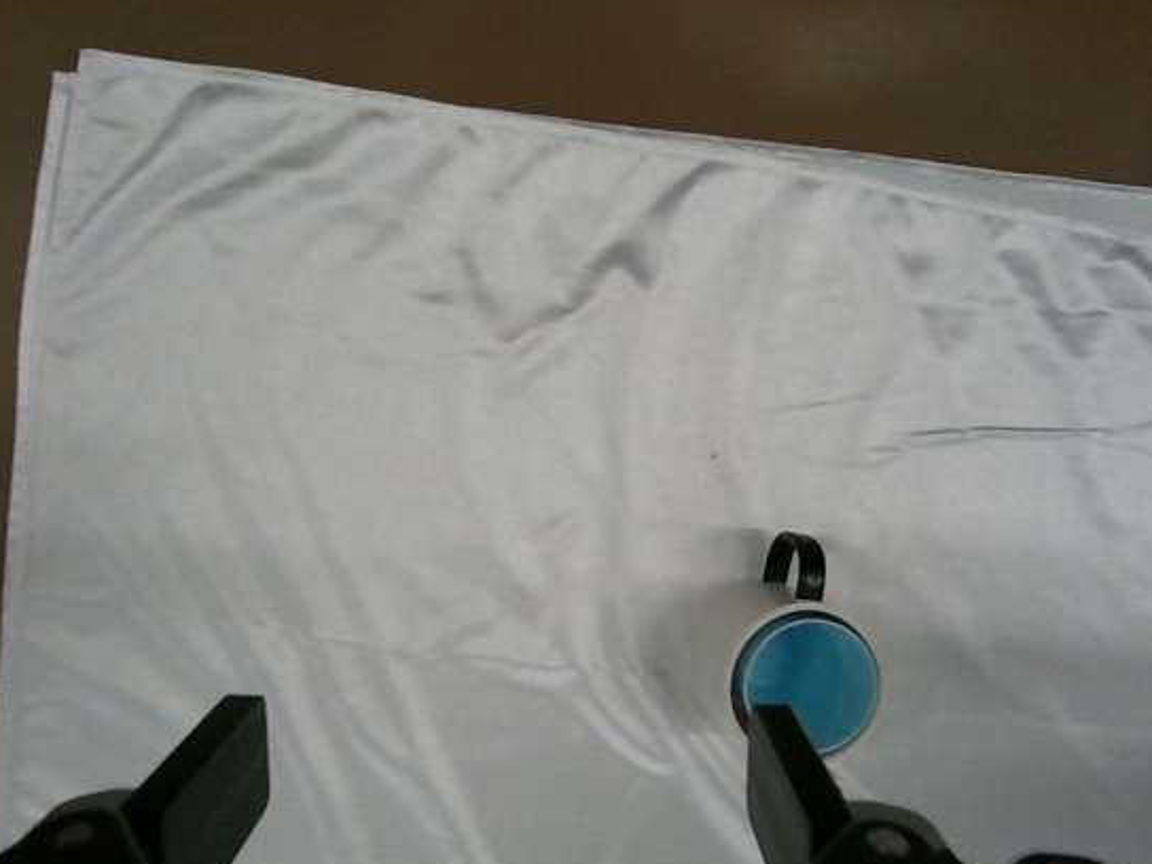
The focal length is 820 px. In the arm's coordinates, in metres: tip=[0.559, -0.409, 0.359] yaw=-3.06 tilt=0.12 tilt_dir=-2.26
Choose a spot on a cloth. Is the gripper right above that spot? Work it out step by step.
Cloth: pixel (416, 399)
Going straight down, the gripper lands at: (501, 525)
Gap right in the picture ≈ -0.053 m
Gap up in the picture ≈ 0.082 m
Picture right, in the arm's axes = (cos(yaw), sin(yaw)) = (cos(-3.06), sin(-3.06)) = (-0.997, -0.082)
Picture up, in the arm's axes = (-sin(yaw), cos(yaw)) = (0.082, -0.997)
Move = gap right · picture right + gap up · picture up = -0.053 · (-0.997, -0.082) + 0.082 · (0.082, -0.997) = (0.060, -0.077) m
Target = tip + move = (0.559, -0.409) + (0.060, -0.077) = (0.619, -0.486) m
Length of the move = √(0.060² + (-0.077)²) = 0.098 m
Lined up (within 0.02 m)? 0.098 ≥ 0.02, so no
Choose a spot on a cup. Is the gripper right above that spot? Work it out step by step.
Cup: pixel (816, 676)
Going straight down, the gripper lands at: (501, 525)
Gap right in the picture ≈ 0.197 m
Gap up in the picture ≈ -0.100 m
Picture right, in the arm's axes = (cos(yaw), sin(yaw)) = (cos(-3.06), sin(-3.06)) = (-0.997, -0.082)
Picture up, in the arm's axes = (-sin(yaw), cos(yaw)) = (0.082, -0.997)
Move = gap right · picture right + gap up · picture up = 0.197 · (-0.997, -0.082) + (-0.100) · (0.082, -0.997) = (-0.205, 0.084) m
Target = tip + move = (0.559, -0.409) + (-0.205, 0.084) = (0.354, -0.325) m
Length of the move = √((-0.205)² + 0.084²) = 0.222 m
Lined up (within 0.02 m)? 0.222 ≥ 0.02, so no
